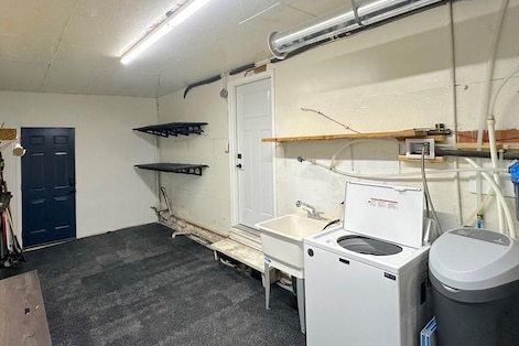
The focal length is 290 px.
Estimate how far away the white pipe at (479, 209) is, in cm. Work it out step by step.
Edge pixels: (490, 188), (472, 224)
True size ≈ 25.6 cm
Size in pixels = √((490 - 472)² + (224 - 188)²) = 40 px
Depth = focal length × true size / size in pixels = 290 × 25.6 / 40 = 185.6 cm
